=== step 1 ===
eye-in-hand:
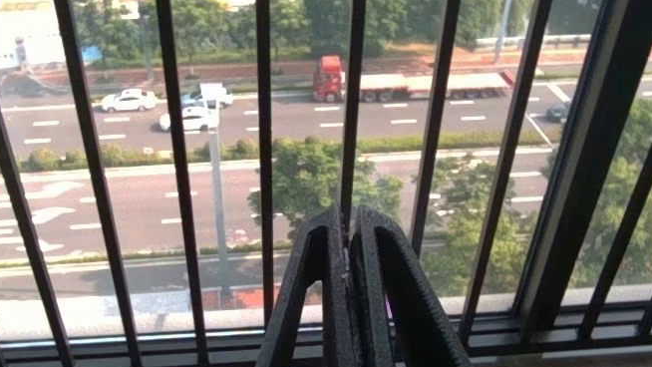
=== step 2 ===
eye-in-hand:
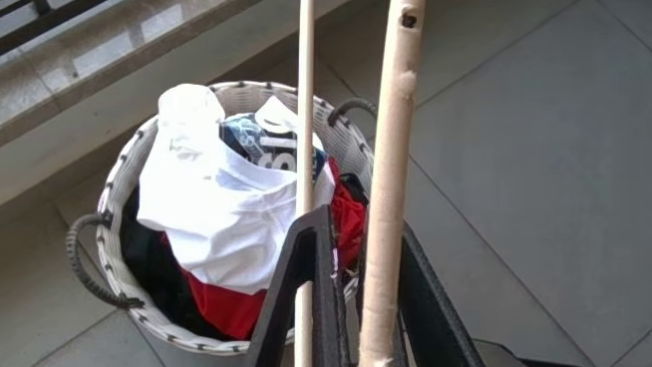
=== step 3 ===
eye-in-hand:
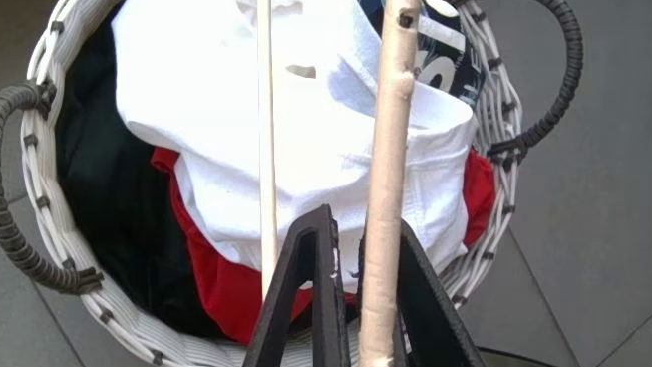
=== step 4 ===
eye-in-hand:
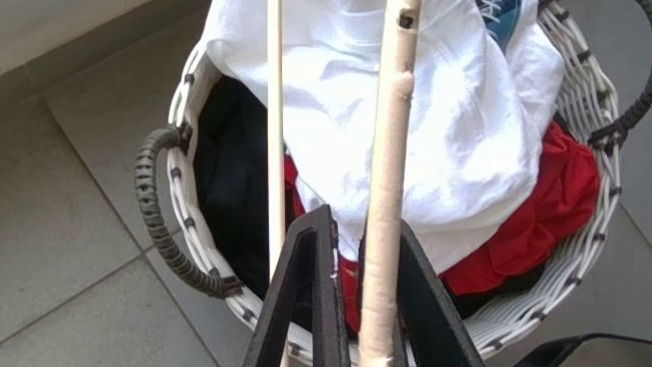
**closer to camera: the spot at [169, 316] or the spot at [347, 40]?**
The spot at [347, 40].

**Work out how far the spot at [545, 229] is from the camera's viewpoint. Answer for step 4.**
20.0 in.

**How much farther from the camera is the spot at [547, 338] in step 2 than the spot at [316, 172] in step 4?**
28.2 in.

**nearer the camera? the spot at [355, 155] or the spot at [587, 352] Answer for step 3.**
The spot at [355, 155].

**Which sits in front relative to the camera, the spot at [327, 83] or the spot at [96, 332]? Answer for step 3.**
The spot at [327, 83].

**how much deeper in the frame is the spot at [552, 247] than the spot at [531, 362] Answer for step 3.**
13.7 in.

